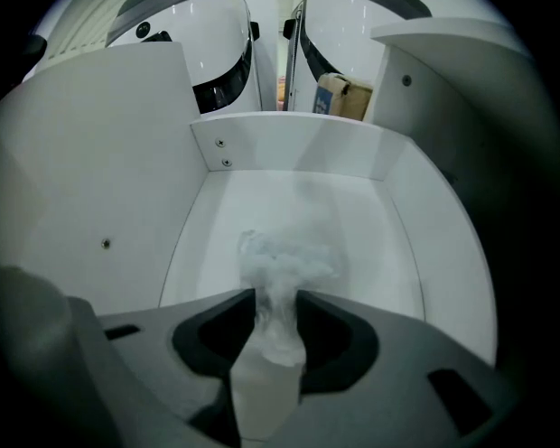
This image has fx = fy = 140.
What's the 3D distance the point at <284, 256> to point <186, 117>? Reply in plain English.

Straight line: 8.0 inches.

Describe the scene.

A grey and black gripper reaches over a white compartment with raised walls and visible screws. A crumpled, translucent whitish item is at the gripper's jaws. Beyond the compartment are shiny white machine-like shapes with black trim and a small brown and blue box.

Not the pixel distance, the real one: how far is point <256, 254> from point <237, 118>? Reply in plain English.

Around 6.0 inches.

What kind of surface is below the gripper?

It is a smooth white tray-like surface with raised sides.

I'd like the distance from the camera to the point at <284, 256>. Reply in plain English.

About 5.3 inches from the camera.

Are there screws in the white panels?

Yes, several are visible.

